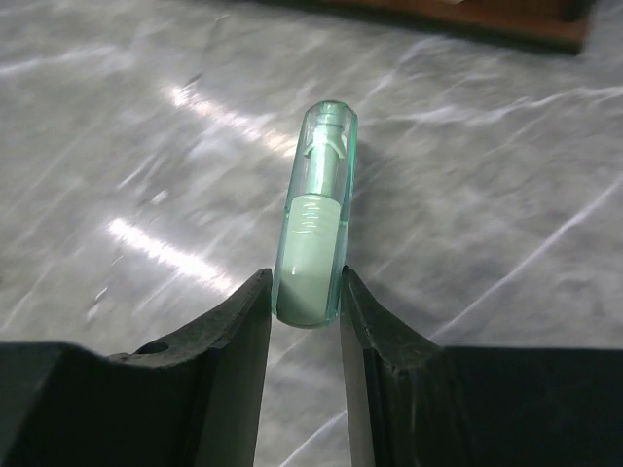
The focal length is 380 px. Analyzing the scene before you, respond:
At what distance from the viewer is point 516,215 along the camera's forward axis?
17.4 cm

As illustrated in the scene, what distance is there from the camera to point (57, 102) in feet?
0.64

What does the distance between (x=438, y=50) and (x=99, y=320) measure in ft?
0.70

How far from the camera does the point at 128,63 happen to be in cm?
19.2

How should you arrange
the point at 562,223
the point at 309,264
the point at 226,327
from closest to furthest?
the point at 226,327
the point at 309,264
the point at 562,223

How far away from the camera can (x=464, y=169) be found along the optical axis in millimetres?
176

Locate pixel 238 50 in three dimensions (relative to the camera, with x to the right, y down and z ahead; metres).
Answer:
(-0.039, -0.088, 0.185)

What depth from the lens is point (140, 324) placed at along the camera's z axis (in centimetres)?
19.5

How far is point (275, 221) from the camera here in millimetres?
186

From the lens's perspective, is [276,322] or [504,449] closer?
[504,449]

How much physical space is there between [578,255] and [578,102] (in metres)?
0.07

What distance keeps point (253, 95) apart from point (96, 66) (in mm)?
84

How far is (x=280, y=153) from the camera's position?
18.5 cm

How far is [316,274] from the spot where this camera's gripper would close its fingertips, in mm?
14

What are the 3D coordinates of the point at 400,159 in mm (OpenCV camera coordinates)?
(38, -34, 179)

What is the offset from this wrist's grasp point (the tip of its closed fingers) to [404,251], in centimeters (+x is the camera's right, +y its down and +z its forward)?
(4.5, -0.9, 3.0)

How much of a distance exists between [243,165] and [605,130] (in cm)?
16.6

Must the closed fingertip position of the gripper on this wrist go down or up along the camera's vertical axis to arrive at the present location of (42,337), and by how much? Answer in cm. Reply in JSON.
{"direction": "down", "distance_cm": 3.8}

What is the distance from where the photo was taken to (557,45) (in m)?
0.16

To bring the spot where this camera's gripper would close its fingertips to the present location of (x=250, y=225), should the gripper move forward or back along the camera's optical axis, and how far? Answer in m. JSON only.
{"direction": "forward", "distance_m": 0.038}

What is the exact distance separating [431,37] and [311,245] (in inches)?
4.56

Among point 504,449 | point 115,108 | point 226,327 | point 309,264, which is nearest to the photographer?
point 504,449

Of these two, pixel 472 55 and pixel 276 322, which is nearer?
pixel 276 322

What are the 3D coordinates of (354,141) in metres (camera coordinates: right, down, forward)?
(0.014, -0.035, 0.149)

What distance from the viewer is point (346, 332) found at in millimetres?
86

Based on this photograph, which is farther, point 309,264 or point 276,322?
point 309,264

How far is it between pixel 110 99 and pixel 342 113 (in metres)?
0.13
